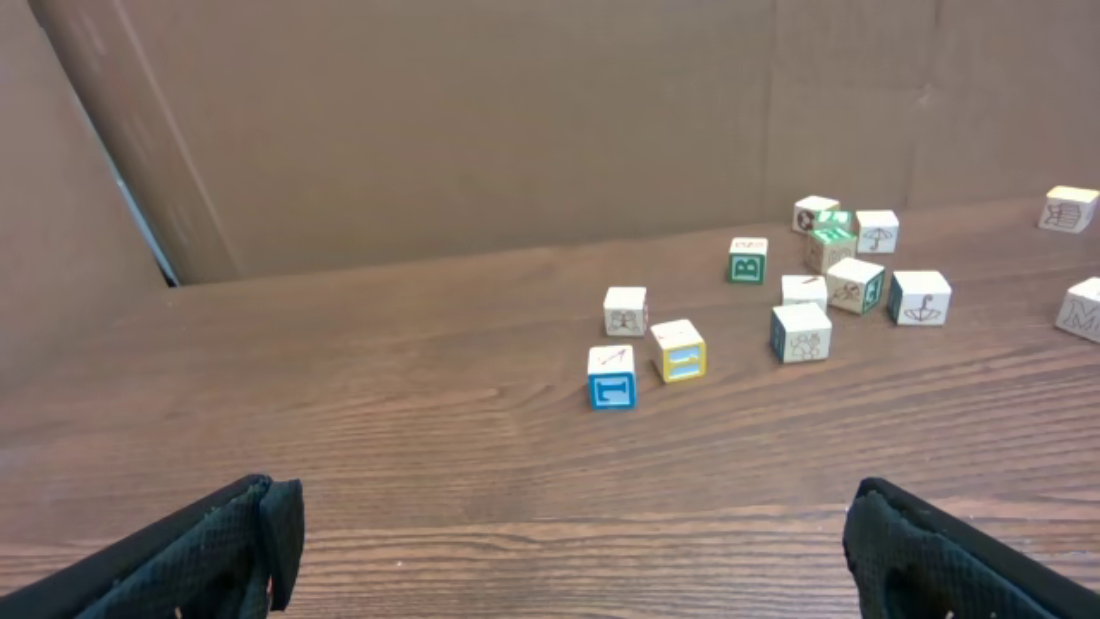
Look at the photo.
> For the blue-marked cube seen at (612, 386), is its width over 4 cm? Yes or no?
No
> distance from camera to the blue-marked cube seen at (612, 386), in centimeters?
36.5 cm
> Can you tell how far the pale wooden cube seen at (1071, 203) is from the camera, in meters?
0.480 m
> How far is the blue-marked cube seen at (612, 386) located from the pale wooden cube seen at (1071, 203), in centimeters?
45.1 cm
